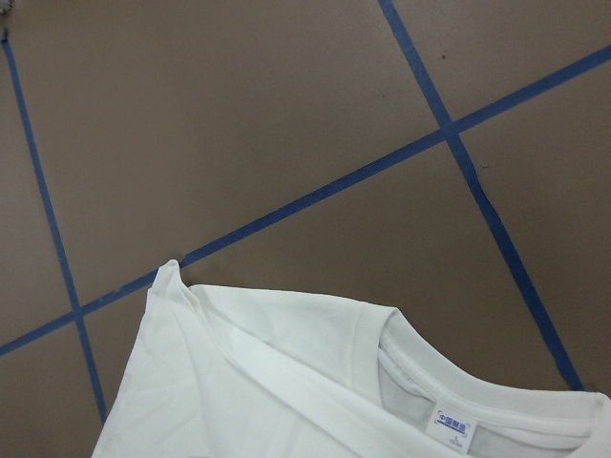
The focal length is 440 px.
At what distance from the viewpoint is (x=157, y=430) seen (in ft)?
1.278

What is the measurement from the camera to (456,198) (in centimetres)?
33.5

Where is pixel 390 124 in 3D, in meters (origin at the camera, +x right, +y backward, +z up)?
(0.068, -0.357, 0.084)

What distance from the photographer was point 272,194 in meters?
0.384

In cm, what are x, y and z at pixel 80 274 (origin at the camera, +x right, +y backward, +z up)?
(-22.5, -44.0, -4.7)

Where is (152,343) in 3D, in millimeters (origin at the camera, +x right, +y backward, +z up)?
(-140, -400, -105)

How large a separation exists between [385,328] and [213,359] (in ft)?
0.492

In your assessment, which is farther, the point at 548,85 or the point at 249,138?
the point at 249,138

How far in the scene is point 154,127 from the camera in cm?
43.2

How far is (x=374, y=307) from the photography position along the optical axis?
0.344 meters

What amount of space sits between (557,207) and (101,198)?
40.4 centimetres

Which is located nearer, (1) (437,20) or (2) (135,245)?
(1) (437,20)

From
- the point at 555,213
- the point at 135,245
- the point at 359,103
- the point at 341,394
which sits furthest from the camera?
the point at 135,245

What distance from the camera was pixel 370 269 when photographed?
349 mm

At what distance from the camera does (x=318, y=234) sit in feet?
1.203

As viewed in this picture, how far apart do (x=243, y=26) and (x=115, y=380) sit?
0.353m

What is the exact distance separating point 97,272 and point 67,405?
0.132 m

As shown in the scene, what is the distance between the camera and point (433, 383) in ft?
1.061

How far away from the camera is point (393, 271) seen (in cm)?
34.4

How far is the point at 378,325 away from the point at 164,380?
0.198 m

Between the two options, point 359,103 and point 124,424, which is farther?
point 124,424

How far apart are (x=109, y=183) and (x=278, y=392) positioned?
0.862ft

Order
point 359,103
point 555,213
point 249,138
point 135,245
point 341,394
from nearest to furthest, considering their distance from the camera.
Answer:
1. point 555,213
2. point 341,394
3. point 359,103
4. point 249,138
5. point 135,245
